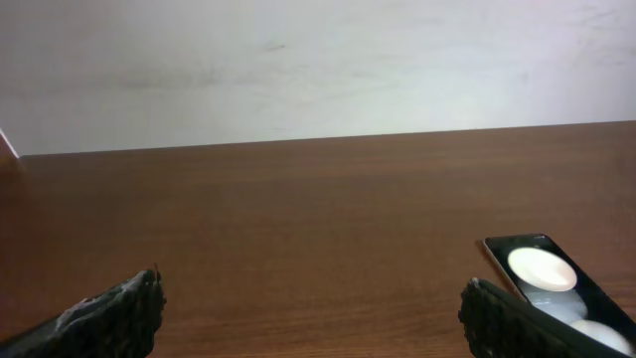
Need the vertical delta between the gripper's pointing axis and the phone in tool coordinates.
Down 0.146 m
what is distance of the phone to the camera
0.276 m
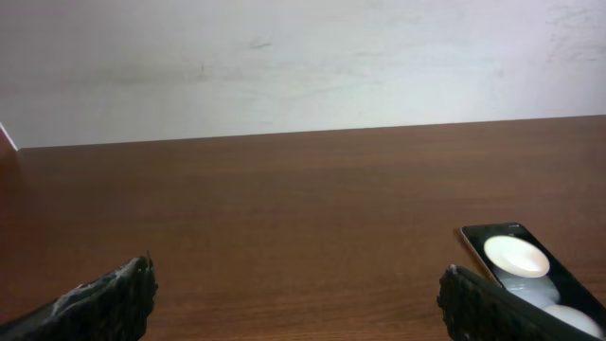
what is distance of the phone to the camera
0.297 m
